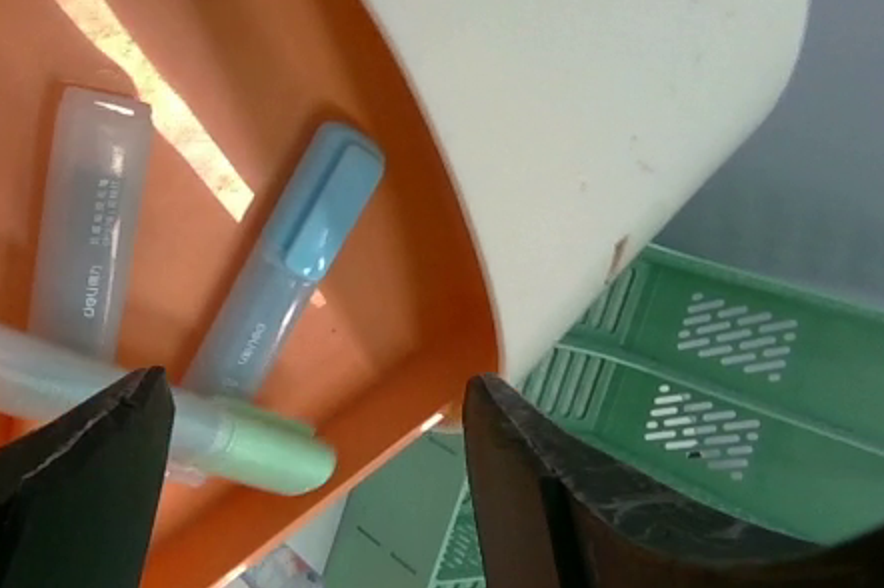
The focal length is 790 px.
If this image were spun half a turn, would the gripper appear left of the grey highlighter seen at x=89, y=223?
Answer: yes
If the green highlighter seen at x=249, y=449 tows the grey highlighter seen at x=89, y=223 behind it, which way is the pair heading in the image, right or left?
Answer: right
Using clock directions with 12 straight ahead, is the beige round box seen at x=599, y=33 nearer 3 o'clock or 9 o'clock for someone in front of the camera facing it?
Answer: 9 o'clock
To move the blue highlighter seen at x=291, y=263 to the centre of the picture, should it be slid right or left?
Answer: right
